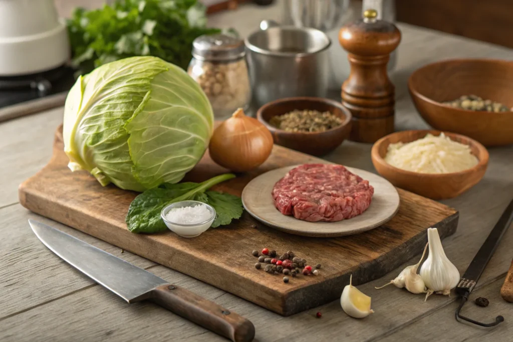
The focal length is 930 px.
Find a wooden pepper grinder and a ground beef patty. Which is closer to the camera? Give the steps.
Wooden pepper grinder: at (369, 76), depth ≈ 116.8 cm
Ground beef patty: at (322, 193), depth ≈ 97.4 cm
Depths: 97.4 < 116.8
Answer: ground beef patty
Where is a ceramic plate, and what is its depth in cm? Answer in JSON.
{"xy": [319, 230], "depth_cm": 93.5}
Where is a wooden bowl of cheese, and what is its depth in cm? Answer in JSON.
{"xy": [430, 162], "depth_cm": 105.1}
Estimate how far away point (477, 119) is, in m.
1.123
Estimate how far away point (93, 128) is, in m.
0.999
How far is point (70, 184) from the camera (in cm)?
105.5
